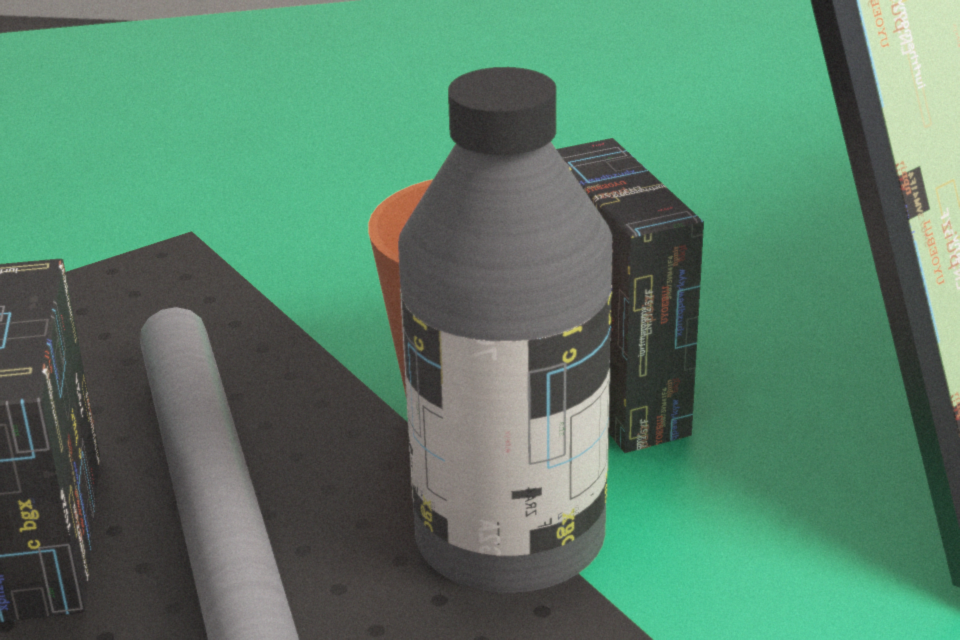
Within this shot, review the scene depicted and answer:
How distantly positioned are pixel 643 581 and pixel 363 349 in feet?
0.549

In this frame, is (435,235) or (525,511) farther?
(525,511)

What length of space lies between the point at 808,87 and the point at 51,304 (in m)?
0.456

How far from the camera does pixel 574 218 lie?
448mm

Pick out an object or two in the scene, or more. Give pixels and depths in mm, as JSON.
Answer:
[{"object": "bottle", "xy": [506, 345], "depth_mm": 448}]

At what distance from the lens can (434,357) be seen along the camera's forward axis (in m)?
0.460

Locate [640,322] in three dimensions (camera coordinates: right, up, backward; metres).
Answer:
(0.053, -0.001, -0.532)

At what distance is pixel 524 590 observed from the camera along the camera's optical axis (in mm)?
497

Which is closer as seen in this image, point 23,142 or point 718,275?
point 718,275

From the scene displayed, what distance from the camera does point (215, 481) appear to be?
50.7 centimetres

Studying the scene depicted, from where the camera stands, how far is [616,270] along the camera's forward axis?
53.0 centimetres

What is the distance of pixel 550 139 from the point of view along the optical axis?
0.441 metres

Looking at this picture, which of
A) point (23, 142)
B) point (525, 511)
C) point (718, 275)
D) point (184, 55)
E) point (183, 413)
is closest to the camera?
point (525, 511)

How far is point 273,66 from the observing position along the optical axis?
2.812 feet

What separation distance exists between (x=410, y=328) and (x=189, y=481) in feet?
0.323

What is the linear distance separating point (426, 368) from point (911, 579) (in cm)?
16.9

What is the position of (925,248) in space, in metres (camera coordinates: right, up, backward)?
(0.130, 0.021, -0.466)

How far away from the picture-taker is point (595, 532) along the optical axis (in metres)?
0.504
